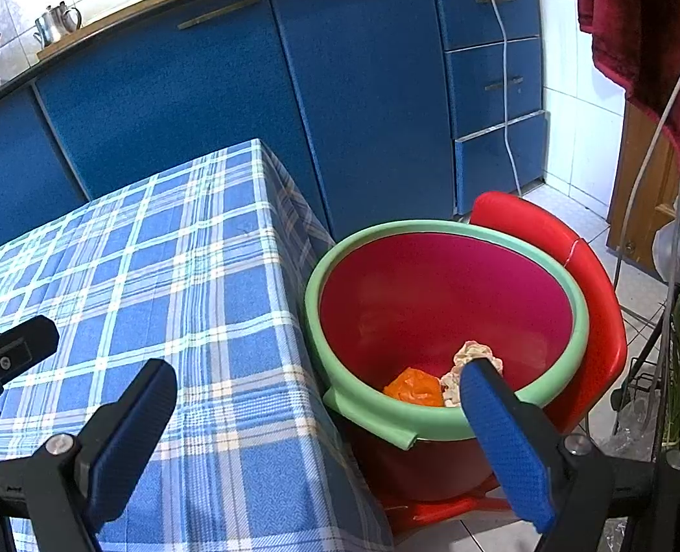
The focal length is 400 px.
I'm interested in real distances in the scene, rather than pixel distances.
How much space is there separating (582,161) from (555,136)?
0.120 meters

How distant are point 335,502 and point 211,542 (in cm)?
6.9

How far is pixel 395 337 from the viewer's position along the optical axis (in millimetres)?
484

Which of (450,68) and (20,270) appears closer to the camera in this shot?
(20,270)

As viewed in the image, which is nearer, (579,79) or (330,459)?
(330,459)

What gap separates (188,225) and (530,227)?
366 mm

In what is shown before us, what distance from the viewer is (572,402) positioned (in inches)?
12.31

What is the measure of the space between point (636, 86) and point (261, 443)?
2.556 ft

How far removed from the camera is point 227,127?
2.320 ft

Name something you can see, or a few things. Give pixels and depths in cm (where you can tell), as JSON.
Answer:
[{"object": "orange scrap", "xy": [413, 385], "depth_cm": 46.6}, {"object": "crumpled pale wad", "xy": [472, 352]}]

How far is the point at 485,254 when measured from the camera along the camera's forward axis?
0.413 meters

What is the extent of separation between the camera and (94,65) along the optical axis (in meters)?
0.524

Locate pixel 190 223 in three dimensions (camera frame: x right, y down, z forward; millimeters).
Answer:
(-154, -54, 389)

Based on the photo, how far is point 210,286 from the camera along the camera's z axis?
0.309m

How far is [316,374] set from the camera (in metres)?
0.294

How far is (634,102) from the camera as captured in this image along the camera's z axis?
59.0cm

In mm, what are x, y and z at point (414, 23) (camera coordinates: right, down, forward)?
(172, -550, 733)

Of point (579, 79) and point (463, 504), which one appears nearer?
point (463, 504)
